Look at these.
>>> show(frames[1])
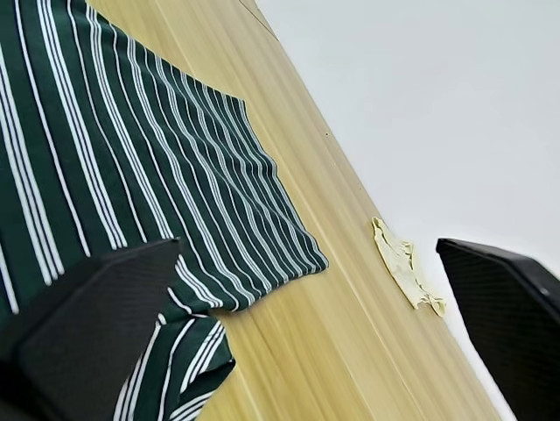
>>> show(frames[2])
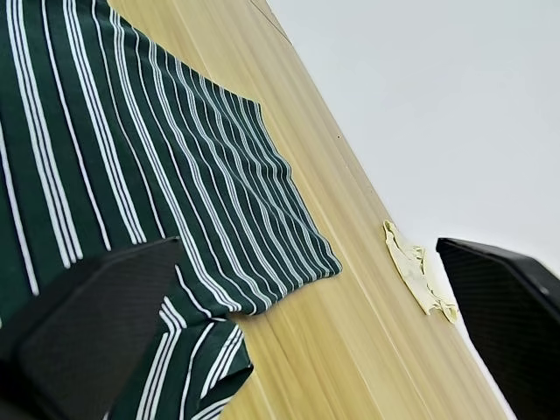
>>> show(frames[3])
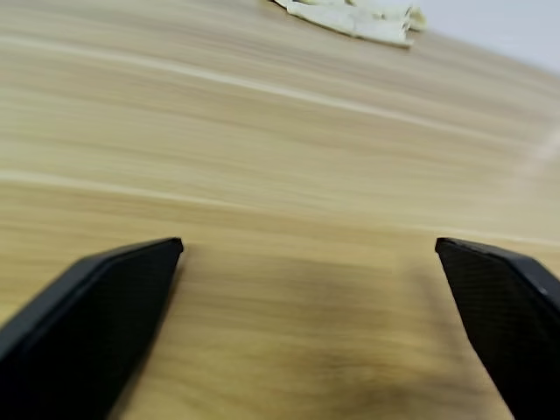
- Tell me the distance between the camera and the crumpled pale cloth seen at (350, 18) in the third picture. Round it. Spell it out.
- thirty-three centimetres
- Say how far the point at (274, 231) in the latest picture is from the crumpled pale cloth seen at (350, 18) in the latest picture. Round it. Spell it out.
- thirty-four centimetres
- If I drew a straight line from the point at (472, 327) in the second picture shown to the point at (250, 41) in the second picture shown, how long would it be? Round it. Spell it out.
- sixty-four centimetres
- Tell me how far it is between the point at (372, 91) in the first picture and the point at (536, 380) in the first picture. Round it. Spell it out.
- seventy-nine centimetres
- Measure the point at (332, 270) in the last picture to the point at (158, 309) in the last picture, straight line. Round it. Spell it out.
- seven centimetres
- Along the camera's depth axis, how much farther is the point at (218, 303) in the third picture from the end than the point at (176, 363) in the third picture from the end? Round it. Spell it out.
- four centimetres
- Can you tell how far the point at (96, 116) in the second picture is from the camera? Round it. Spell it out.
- nineteen centimetres
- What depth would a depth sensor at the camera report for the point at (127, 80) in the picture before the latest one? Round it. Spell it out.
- twenty-three centimetres
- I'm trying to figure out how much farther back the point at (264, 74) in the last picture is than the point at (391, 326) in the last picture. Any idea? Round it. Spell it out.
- eleven centimetres
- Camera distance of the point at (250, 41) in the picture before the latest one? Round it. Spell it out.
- fifty-five centimetres
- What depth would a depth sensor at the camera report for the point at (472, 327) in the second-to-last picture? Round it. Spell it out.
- seven centimetres
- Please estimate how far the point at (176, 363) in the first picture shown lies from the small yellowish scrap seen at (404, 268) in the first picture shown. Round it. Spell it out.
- fifty-eight centimetres
